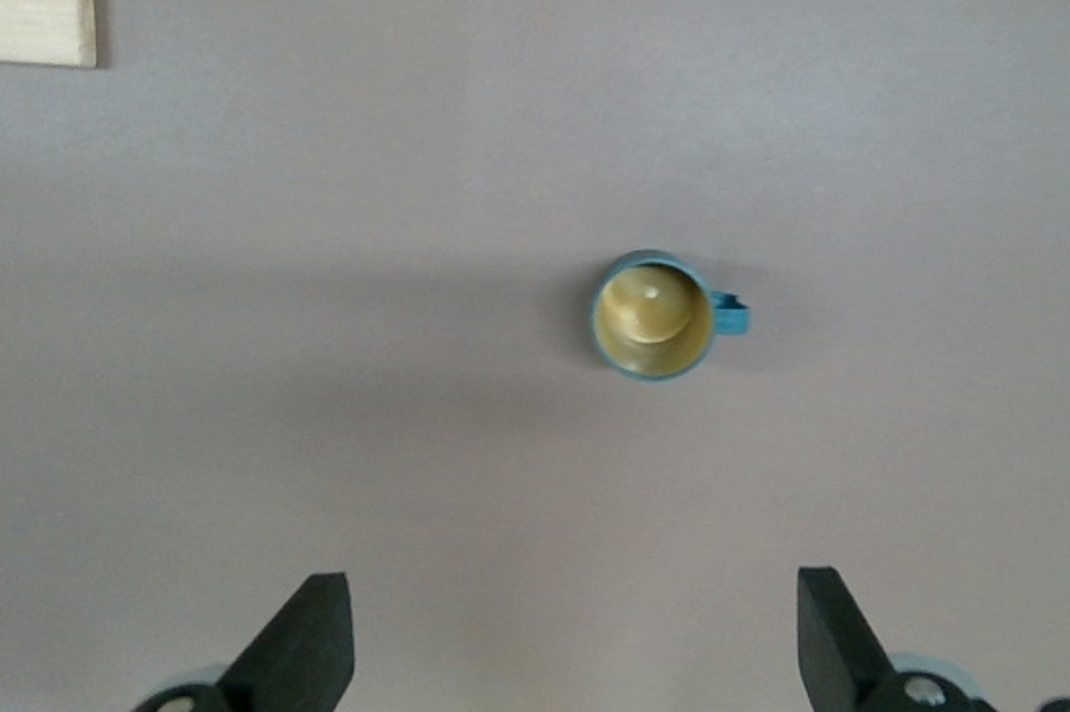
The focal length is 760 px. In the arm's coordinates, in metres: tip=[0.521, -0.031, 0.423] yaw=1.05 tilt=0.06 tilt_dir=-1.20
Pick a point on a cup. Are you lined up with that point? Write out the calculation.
Cup: at (656, 319)
Spot straight below the gripper: (625, 298)
Offset right in the image ≈ 0.023 m
Offset up in the image ≈ -0.017 m
Image right, in the arm's axes = (cos(yaw), sin(yaw)) = (cos(1.05), sin(1.05)) = (0.498, 0.867)
Image up, in the arm's axes = (-sin(yaw), cos(yaw)) = (-0.867, 0.498)
Move = offset right · image right + offset up · image up = 0.023 · (0.498, 0.867) + (-0.017) · (-0.867, 0.498) = (0.026, 0.011) m
Target = tip + move = (0.521, -0.031) + (0.026, 0.011) = (0.547, -0.020) m
Length of the move = √(0.026² + 0.011²) = 0.028 m
Lined up (within 0.02 m)? 0.028 ≥ 0.02, so no
